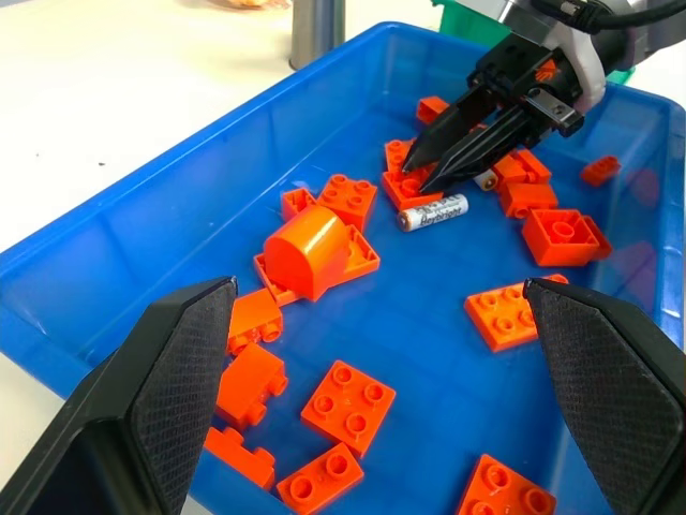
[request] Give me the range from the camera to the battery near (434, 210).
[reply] Approximately 25.7 cm.
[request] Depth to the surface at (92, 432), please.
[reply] Approximately 5.4 cm.
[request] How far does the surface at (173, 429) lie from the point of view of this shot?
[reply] Approximately 6.6 cm.
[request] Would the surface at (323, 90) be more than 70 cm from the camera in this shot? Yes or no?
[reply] No.
